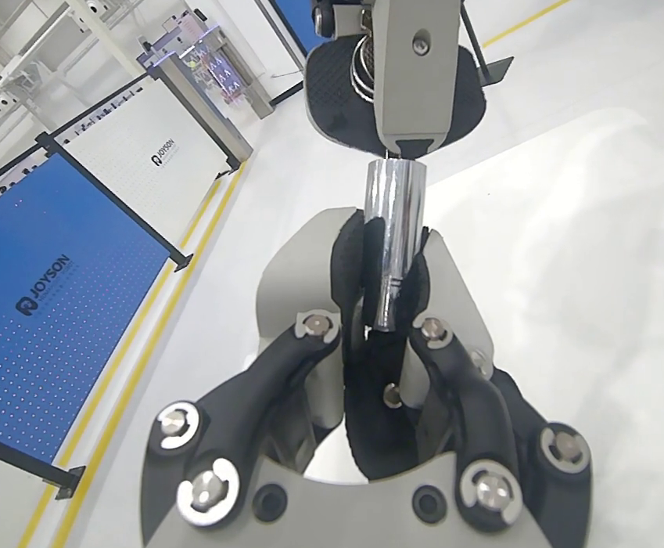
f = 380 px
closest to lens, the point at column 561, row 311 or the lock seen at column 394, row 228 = lock seen at column 394, row 228
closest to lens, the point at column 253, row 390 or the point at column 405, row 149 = point at column 253, row 390
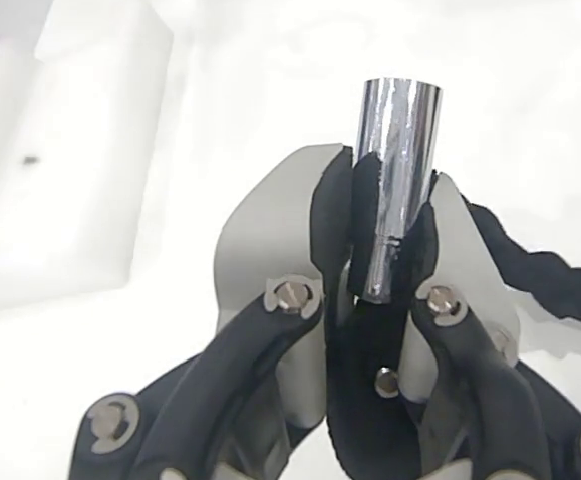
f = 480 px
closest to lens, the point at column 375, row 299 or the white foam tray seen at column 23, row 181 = point at column 375, row 299
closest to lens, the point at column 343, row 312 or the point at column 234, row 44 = point at column 343, row 312
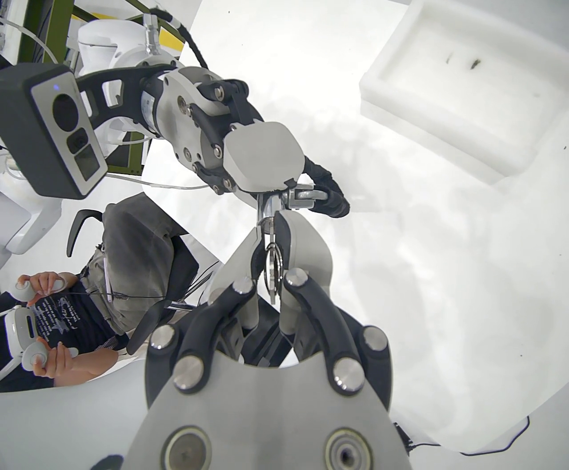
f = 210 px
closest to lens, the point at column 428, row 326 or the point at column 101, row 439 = point at column 101, row 439
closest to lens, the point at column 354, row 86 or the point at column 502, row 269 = point at column 502, row 269
